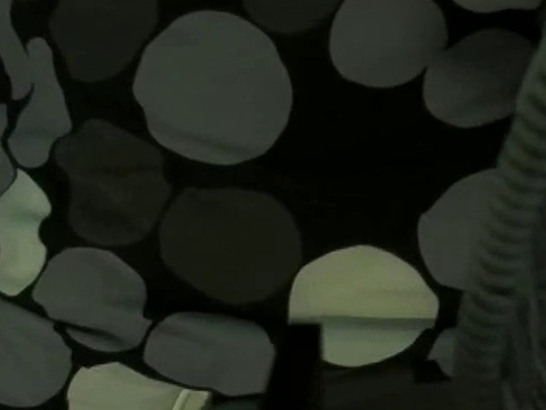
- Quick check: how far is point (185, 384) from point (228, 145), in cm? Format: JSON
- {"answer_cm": 17}
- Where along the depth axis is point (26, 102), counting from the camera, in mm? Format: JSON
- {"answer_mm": 523}
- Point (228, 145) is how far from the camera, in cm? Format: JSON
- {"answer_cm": 45}
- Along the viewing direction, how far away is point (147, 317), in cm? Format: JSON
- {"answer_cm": 51}
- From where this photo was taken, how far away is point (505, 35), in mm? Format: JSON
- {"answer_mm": 380}
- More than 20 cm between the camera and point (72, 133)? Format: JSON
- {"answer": true}
